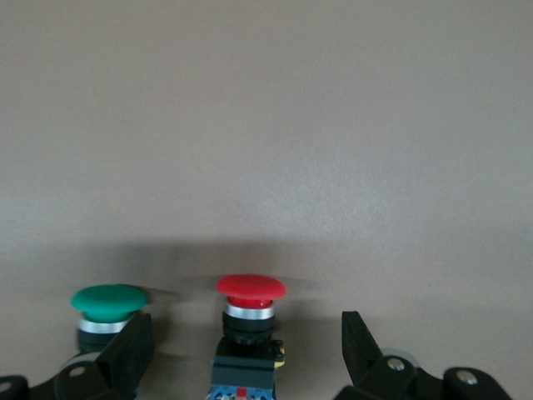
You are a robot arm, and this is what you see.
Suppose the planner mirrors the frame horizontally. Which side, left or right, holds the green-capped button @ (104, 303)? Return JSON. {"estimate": "right"}
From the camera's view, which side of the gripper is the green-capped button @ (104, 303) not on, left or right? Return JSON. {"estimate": "right"}
